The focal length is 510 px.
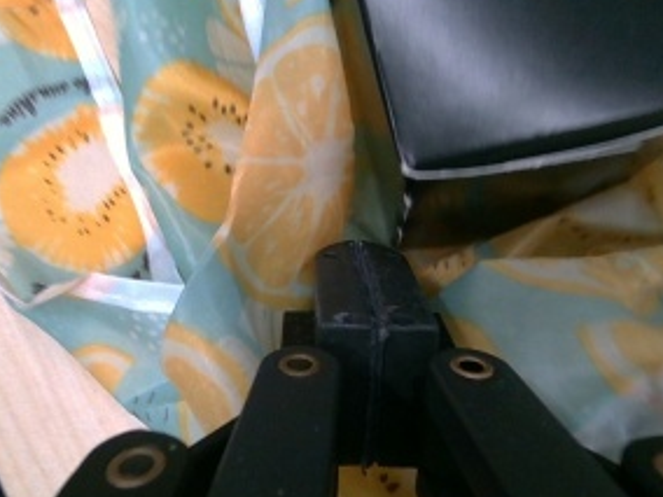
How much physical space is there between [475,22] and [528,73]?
0.01 m

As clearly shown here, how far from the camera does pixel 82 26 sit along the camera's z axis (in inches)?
5.45

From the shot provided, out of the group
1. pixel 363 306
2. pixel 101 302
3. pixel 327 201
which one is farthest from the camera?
pixel 101 302

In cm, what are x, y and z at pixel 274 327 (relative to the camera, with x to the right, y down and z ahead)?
(-1.2, 1.6, 10.1)

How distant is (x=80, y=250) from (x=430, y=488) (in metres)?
0.10

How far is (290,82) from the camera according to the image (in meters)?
0.10

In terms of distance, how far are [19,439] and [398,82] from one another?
12.2 cm

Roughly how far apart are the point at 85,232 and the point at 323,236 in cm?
6.5

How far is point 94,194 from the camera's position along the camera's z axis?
5.09 inches

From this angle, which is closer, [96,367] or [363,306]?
[363,306]

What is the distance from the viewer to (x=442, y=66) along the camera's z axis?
104 millimetres

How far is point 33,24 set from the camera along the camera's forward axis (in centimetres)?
14.0

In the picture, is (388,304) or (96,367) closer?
(388,304)

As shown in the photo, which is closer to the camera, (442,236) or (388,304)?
(388,304)

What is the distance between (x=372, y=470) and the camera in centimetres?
8.5

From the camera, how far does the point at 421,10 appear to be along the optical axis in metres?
0.11

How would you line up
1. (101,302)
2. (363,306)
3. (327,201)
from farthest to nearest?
(101,302), (327,201), (363,306)

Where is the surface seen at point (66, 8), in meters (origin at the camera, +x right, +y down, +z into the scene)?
(-0.076, -0.069, 0.140)

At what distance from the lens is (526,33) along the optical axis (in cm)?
10.5

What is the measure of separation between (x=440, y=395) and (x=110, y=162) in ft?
0.34

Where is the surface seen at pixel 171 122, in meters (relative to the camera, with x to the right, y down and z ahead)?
(-0.042, -0.033, 0.131)

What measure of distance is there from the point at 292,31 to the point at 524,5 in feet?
0.16

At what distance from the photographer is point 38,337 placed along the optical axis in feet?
0.41
